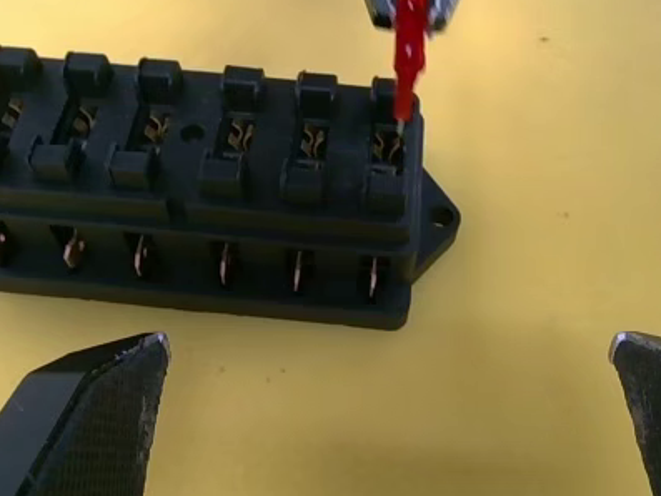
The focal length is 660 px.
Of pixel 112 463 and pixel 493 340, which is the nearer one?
pixel 112 463

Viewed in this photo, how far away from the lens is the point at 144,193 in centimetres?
13.3

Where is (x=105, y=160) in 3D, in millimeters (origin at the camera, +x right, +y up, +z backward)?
(-46, 18, -136)

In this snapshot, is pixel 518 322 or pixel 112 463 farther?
pixel 518 322

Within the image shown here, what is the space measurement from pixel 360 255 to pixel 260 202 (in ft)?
0.075

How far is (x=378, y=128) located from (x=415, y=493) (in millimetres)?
76

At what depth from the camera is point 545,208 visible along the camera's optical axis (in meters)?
0.165

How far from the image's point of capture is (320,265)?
0.141m

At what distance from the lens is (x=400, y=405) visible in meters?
0.140

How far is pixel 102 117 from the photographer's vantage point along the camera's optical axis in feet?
0.471

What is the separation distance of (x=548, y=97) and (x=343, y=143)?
0.249 feet

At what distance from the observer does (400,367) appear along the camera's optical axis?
0.477 ft

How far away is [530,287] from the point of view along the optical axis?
0.154 metres

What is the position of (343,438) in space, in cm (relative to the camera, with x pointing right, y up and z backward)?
(0.3, -4.0, -13.6)

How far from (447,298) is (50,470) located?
10.8 cm

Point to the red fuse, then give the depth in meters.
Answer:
[410,50], 0.114 meters

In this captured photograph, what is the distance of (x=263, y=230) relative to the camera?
13.5 cm

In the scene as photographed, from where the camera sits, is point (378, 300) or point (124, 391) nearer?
point (124, 391)
